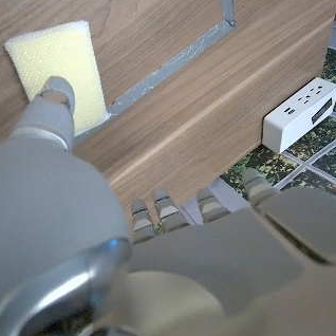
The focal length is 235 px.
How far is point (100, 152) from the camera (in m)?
0.325
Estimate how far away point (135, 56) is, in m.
0.274
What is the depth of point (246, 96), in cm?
40.5
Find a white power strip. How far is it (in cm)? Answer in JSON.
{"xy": [300, 112], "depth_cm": 43.5}
